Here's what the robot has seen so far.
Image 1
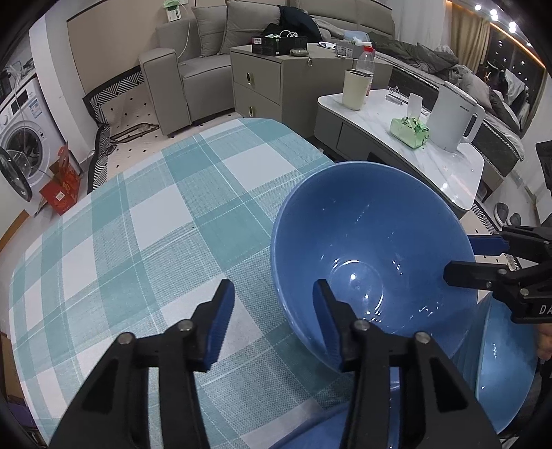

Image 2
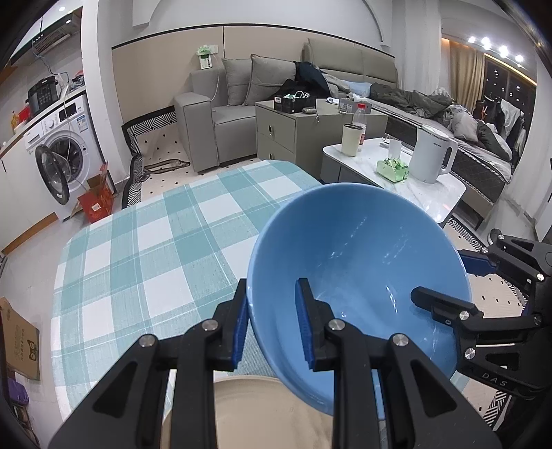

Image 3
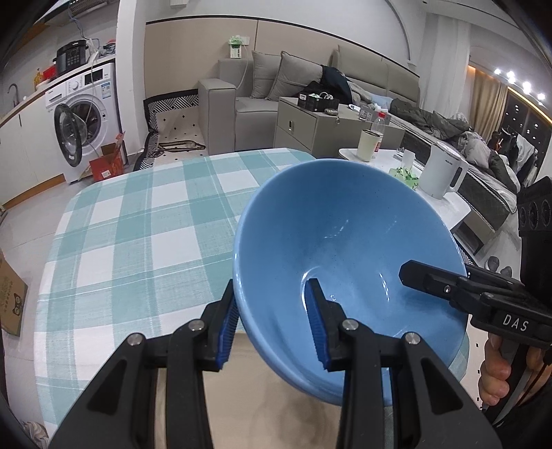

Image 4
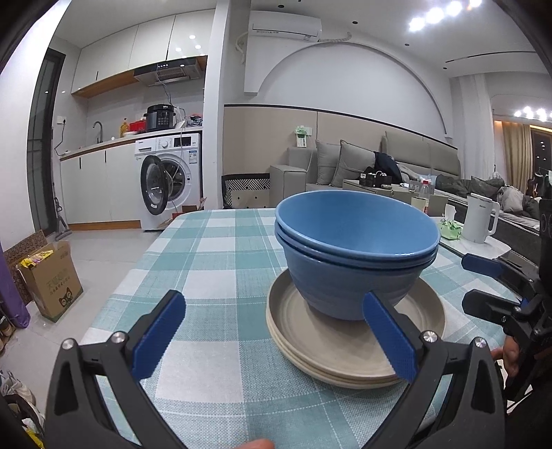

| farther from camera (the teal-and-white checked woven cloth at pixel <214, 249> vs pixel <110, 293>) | Pixel <110, 293>. |
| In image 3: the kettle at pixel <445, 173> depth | 25.8 inches. |
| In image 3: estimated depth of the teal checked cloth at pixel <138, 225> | 12.9 inches. |
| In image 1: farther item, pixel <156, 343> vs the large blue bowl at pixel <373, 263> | The large blue bowl at pixel <373, 263>. |
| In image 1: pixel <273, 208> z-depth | 9.7 inches. |
